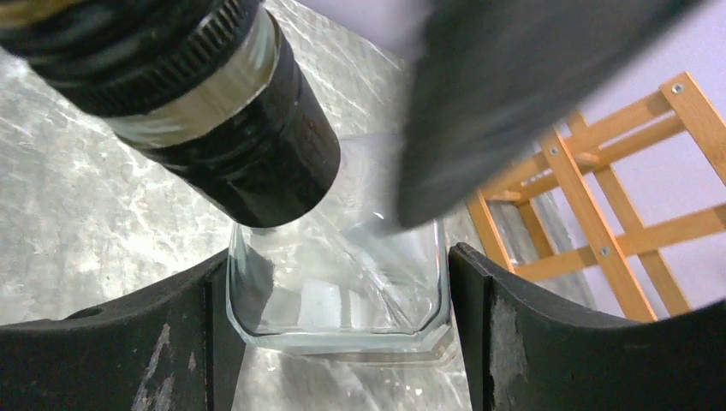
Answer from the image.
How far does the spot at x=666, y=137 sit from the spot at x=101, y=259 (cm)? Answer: about 50.3 cm
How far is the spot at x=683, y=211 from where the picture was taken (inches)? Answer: about 19.4 in
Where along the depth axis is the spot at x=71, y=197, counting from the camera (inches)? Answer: about 7.9 in
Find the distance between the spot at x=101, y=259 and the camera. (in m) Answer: about 0.197 m
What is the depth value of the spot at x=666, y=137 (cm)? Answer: about 38.6 cm
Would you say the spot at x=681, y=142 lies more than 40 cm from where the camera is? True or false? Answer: true
